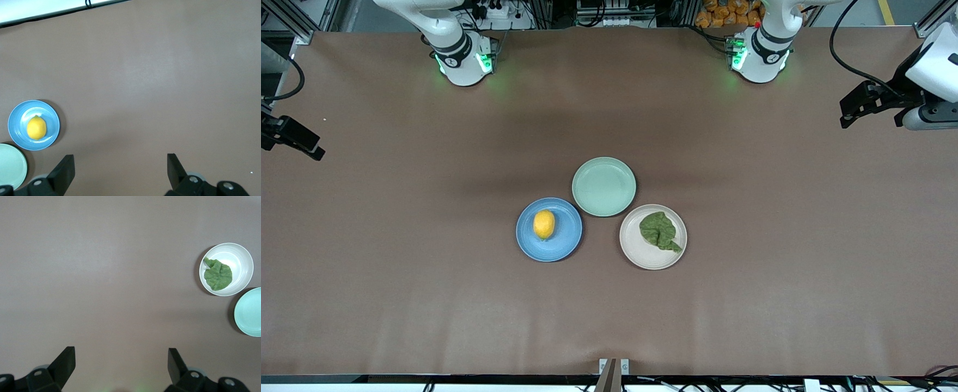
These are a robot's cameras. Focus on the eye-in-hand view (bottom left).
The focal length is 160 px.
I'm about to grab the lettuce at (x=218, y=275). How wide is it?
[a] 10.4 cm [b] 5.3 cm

a

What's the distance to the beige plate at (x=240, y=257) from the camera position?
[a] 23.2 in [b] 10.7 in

a

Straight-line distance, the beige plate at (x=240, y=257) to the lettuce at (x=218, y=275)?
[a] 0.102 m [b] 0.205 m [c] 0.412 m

a

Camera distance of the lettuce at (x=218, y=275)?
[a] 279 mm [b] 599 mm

b

